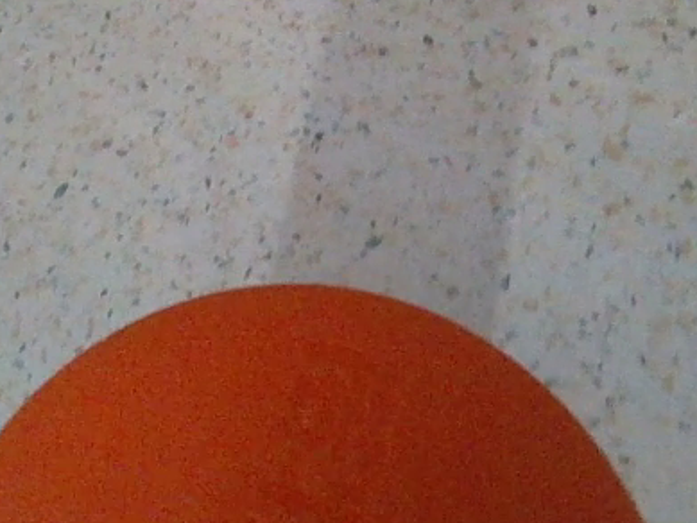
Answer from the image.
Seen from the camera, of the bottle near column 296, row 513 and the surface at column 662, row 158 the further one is the surface at column 662, row 158.
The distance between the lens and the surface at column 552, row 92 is 19 centimeters.
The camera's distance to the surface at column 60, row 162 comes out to 21 centimeters.
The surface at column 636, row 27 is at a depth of 20 centimeters.
